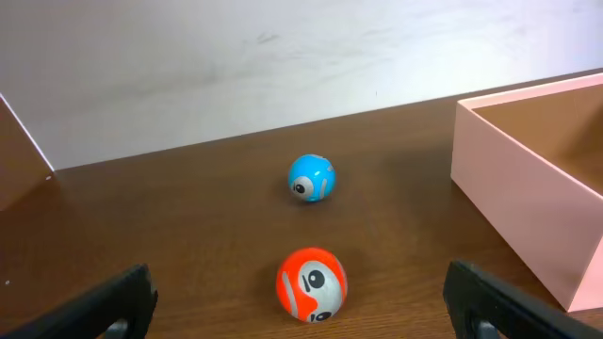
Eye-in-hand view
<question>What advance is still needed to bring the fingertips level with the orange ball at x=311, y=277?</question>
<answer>9.9 cm.</answer>
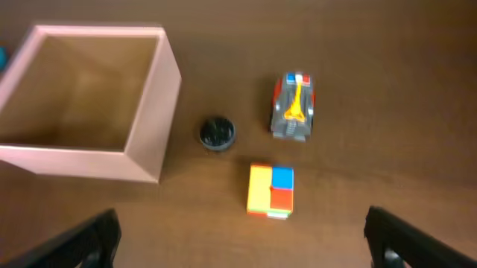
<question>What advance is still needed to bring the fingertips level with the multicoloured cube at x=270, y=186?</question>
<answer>15.4 cm.</answer>
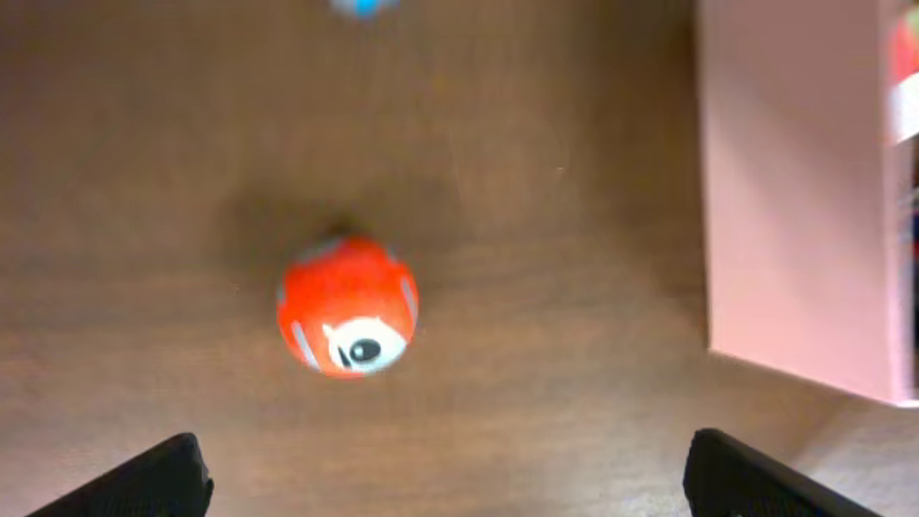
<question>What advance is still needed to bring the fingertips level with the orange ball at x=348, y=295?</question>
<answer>10.0 cm.</answer>
